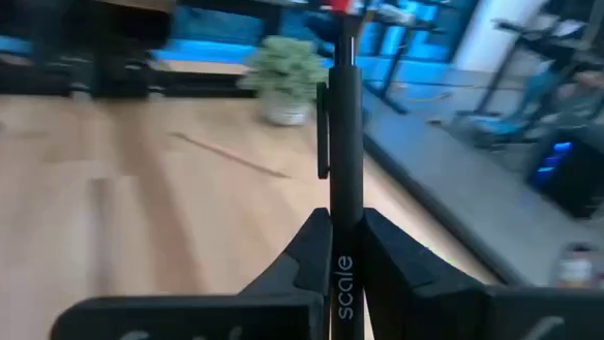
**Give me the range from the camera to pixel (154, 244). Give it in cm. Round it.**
About 34 centimetres.

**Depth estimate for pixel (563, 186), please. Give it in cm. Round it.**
About 225 centimetres.

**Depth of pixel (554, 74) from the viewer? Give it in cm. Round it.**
About 255 centimetres.

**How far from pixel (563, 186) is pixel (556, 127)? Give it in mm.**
About 426 millimetres.

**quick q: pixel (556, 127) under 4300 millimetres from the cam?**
Yes.

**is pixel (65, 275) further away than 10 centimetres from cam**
Yes.

